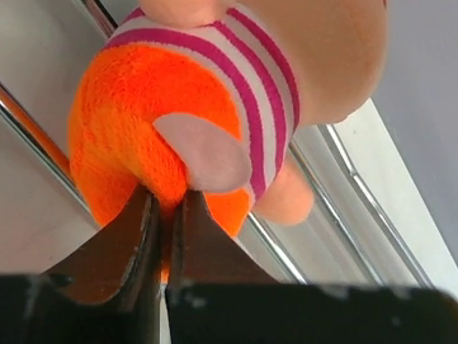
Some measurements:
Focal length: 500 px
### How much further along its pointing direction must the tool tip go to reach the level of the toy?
0.037 metres.

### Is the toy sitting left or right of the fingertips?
Right.

